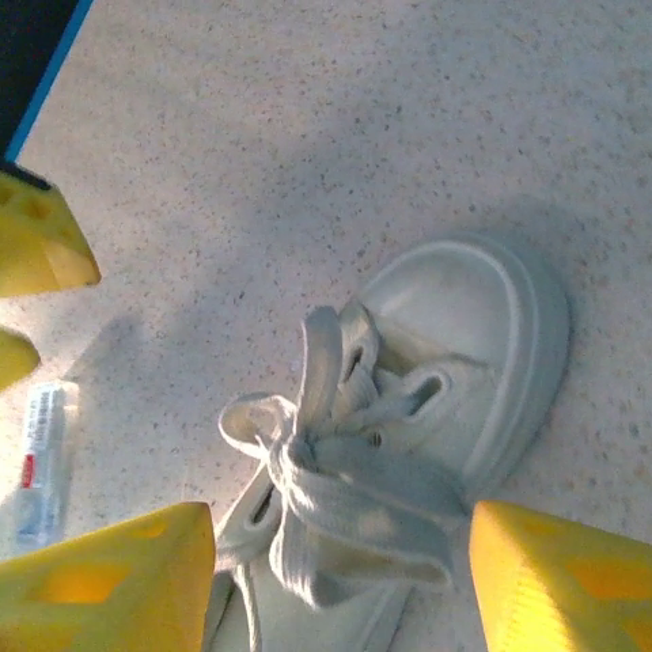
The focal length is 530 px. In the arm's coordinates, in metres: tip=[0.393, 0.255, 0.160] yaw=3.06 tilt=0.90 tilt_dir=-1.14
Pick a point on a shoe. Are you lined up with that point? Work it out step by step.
Shoe: pixel (432, 376)
Spot straight below the gripper: (536, 506)
Gap right in the picture ≈ -0.020 m
Gap up in the picture ≈ 0.047 m
Picture right, in the arm's axes = (cos(yaw), sin(yaw)) = (cos(3.06), sin(3.06)) = (-0.997, 0.082)
Picture up, in the arm's axes = (-sin(yaw), cos(yaw)) = (-0.082, -0.997)
Move = gap right × picture right + gap up × picture up = -0.020 × (-0.997, 0.082) + 0.047 × (-0.082, -0.997) = (0.016, -0.048) m
Goal = tip + move = (0.393, 0.255) + (0.016, -0.048) = (0.409, 0.207) m
Distance to move = √(0.016² + (-0.048)²) = 0.051 m
Lined up (within 0.02 m)? 0.051 ≥ 0.02, so no
